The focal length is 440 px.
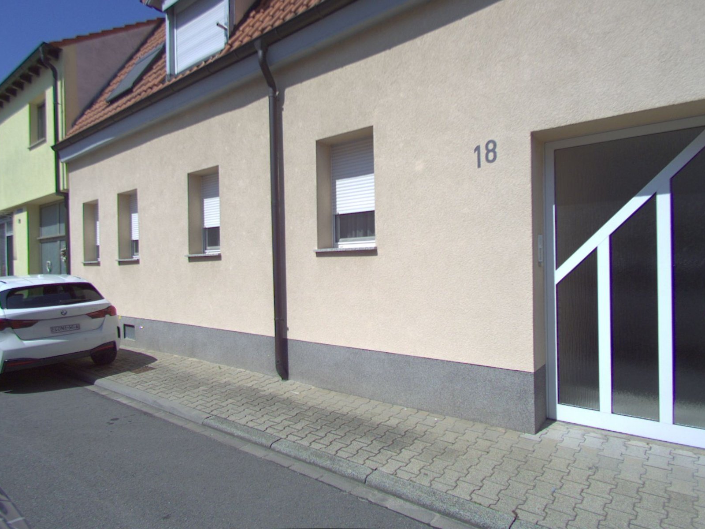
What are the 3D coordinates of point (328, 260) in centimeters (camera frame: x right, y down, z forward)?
(-28, -5, 503)

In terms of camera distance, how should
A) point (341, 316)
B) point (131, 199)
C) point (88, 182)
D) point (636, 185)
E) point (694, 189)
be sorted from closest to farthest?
1. point (694, 189)
2. point (636, 185)
3. point (341, 316)
4. point (131, 199)
5. point (88, 182)

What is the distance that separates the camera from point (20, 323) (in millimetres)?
5361

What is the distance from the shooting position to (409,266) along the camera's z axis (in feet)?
14.5

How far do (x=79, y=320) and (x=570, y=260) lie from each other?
6169 millimetres

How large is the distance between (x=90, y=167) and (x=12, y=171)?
208 inches

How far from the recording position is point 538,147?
375cm

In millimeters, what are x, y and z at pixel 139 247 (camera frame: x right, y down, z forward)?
(-3852, -290, 7740)

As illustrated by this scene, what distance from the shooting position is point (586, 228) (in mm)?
3844

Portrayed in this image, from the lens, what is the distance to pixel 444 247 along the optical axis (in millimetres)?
4189

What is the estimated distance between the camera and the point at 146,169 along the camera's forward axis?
24.8 feet

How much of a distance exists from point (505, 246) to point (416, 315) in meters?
1.06

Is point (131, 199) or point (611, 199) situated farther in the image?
point (131, 199)

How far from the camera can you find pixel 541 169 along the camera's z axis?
380 cm

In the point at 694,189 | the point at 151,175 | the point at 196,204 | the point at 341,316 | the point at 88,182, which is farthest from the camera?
the point at 88,182

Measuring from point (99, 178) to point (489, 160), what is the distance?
806 centimetres

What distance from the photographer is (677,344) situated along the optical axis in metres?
3.47

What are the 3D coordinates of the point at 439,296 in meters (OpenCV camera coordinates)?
(0.82, 0.29, 4.23)

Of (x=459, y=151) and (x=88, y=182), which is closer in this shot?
(x=459, y=151)

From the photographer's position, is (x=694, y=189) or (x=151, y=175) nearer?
(x=694, y=189)

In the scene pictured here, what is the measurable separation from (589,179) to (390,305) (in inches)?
81.7

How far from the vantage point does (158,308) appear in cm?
739

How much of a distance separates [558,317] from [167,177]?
6.09 m
